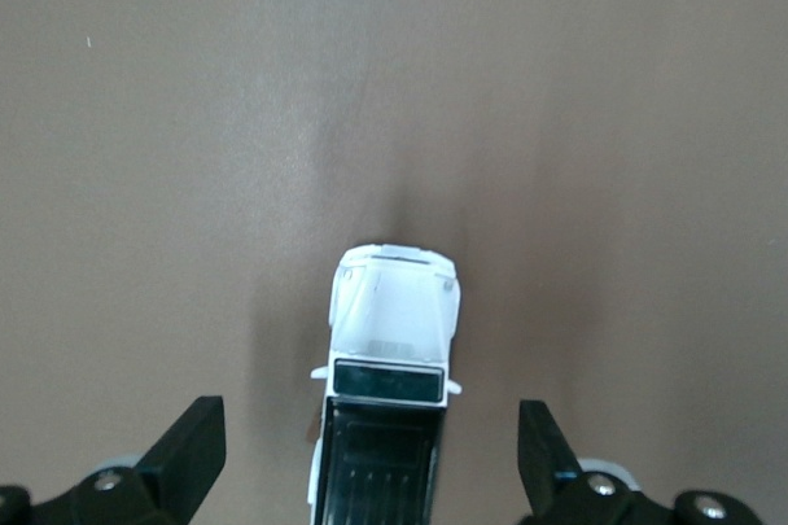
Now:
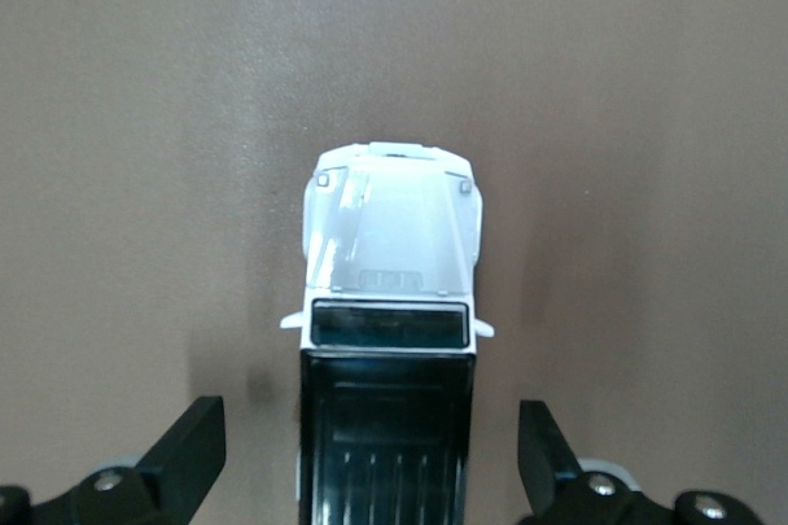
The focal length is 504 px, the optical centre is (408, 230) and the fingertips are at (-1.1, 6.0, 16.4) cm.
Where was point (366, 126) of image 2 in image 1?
[380, 225]
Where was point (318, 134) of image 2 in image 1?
[344, 228]
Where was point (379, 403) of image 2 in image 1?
[377, 437]
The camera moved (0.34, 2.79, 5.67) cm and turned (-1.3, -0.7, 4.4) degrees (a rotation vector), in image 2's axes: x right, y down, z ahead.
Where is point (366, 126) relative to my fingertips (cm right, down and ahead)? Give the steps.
Match in image 1: (380, 225)
Lens distortion: small
With the camera's turn undone = (380, 225) rotated by (1.3, 0.7, -4.4) degrees = (385, 216)
Shift in y = 216 − 126 = 90 px
Pixels from centre = 216 − 230 = -14 px
Depth = (focal length × move down − pixels from centre × move ahead) ÷ shift = (504 × 2.79 − (-14) × 5.67) ÷ 90 = (1406.16 − (-79.38)) ÷ 90 = 1485.54 ÷ 90 = 16.5 cm
Right of the camera = (x − centre x) × depth ÷ focal length = (366 − 408) × 16.5 ÷ 504 = -1.4 cm
Down from the camera = (y − centre y) × depth ÷ focal length = (126 − 230) × 16.5 ÷ 504 = -3.4 cm
Offset = (right, down, depth) − fingertips = (-1.4, -3.4, 16.5) − (-1.1, 6.0, 16.4) = (-0.3, -9.4, 0.1) cm
If I closed now, would that point be between the fingertips? no
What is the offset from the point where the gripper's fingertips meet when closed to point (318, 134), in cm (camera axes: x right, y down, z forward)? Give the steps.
Match in image 1: (344, 228)
Lens distortion: small
With the camera's turn undone = (344, 228) rotated by (1.3, 0.7, -4.4) degrees = (350, 221)
Shift in y = 221 − 134 = 87 px
Pixels from centre = 221 − 230 = -9 px
Depth = (focal length × move down − pixels from centre × move ahead) ÷ shift = (504 × 2.79 − (-9) × 5.67) ÷ 87 = (1406.16 − (-51.03)) ÷ 87 = 1457.19 ÷ 87 = 16.7 cm
Right of the camera = (x − centre x) × depth ÷ focal length = (318 − 408) × 16.7 ÷ 504 = -3.0 cm
Down from the camera = (y − centre y) × depth ÷ focal length = (134 − 230) × 16.7 ÷ 504 = -3.2 cm
Offset = (right, down, depth) − fingertips = (-3.0, -3.2, 16.7) − (-1.1, 6.0, 16.4) = (-1.9, -9.2, 0.3) cm
If I closed now, would that point be between the fingertips? no
